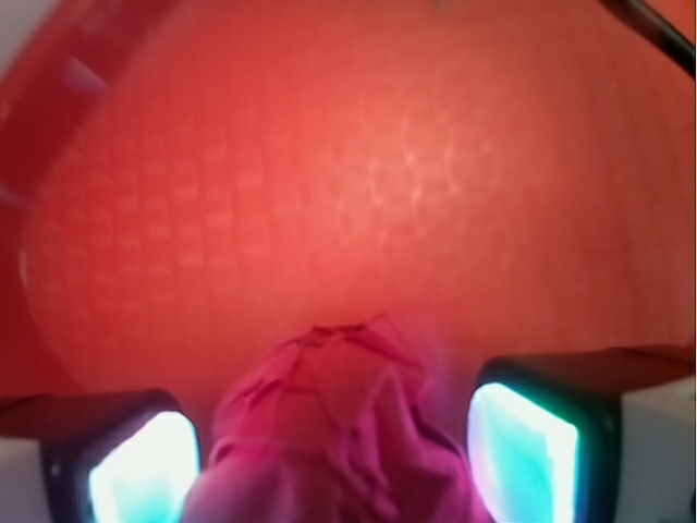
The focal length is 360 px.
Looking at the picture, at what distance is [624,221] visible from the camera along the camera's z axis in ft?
0.278

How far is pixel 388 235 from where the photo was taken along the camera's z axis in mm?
93

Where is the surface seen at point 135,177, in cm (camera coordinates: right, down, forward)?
(-5.6, -2.6, 10.0)

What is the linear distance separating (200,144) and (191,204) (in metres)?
0.017

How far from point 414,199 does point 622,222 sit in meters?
0.052

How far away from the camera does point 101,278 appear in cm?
10.0

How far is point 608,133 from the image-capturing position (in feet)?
0.281

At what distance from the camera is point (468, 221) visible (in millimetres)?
91

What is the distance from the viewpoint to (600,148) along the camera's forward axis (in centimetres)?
8.6

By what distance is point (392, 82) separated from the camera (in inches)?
3.70

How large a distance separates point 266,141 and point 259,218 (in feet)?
0.070

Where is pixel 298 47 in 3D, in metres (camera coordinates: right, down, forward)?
(-0.009, -0.061, 0.097)

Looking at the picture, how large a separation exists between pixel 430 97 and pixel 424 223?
3.4cm

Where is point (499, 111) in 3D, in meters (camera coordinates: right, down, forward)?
(0.044, -0.040, 0.091)

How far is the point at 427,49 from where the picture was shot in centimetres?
9.3

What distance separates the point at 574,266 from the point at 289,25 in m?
0.099

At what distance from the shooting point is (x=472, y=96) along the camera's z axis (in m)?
0.092

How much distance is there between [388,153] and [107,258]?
0.275ft
